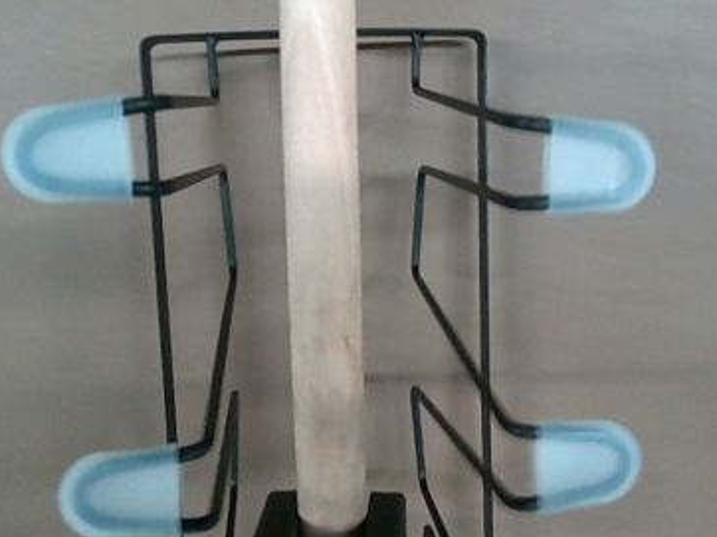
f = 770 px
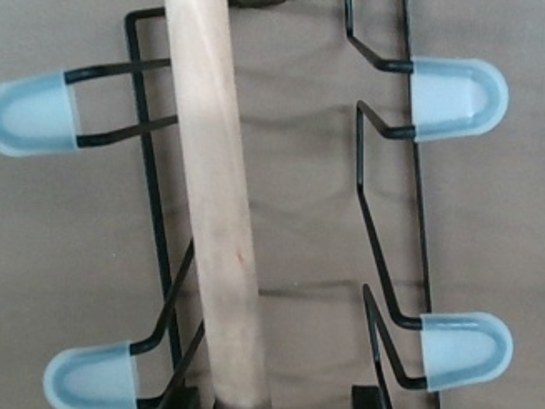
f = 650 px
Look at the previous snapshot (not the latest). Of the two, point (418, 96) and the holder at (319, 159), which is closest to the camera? the holder at (319, 159)
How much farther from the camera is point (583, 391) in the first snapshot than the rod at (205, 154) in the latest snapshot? 195mm
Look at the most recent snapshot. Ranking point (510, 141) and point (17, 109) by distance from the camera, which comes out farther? point (510, 141)
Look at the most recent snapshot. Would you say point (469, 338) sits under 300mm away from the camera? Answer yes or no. yes
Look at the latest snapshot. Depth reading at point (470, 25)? 291mm
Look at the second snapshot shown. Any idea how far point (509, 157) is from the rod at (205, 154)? 208mm
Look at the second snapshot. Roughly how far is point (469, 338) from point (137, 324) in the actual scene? 208mm
